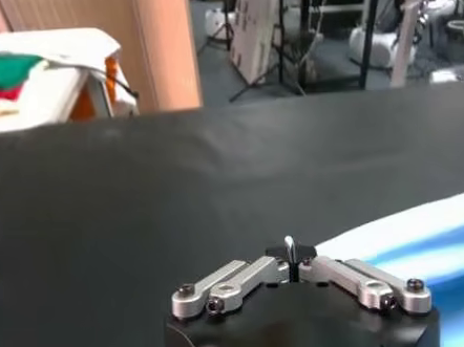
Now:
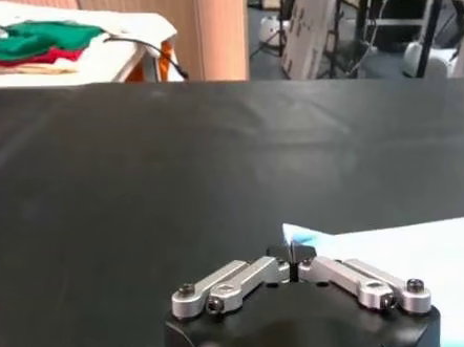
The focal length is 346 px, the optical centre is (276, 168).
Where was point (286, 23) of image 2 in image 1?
[231, 15]
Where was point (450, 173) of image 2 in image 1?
[395, 192]
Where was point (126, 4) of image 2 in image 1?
[59, 14]
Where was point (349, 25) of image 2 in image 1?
[293, 14]
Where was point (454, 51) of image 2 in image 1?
[394, 37]
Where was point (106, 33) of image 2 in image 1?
[44, 60]
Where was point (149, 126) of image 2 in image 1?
[108, 171]
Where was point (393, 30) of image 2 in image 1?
[336, 16]
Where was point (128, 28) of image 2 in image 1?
[68, 52]
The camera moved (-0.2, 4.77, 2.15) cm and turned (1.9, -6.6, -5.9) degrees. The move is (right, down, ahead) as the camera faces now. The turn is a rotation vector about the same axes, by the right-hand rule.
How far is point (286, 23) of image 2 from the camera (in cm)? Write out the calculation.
Match in image 1: (231, 15)
Lens distortion: small
With the camera's turn undone = (231, 15) rotated by (-1.9, 6.6, 5.9) degrees = (286, 28)
Shift in y = 28 - 23 = 5 px, too small to triangulate
Estimated depth ≈ 345.2 cm
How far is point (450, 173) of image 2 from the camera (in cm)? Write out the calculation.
Match in image 1: (395, 192)
Lens distortion: small
With the camera's turn undone = (395, 192) rotated by (-1.9, 6.6, 5.9) degrees = (438, 220)
Shift in y = 220 - 173 = 47 px
Pixels from centre = 220 - 168 = 52 px
Depth = (focal length × move down - pixels from centre × move ahead) / shift = (346 × 4.77 - 52 × 2.15) / 47 = (1650.42 - 111.8) / 47 = 1538.62 / 47 = 32.7 cm
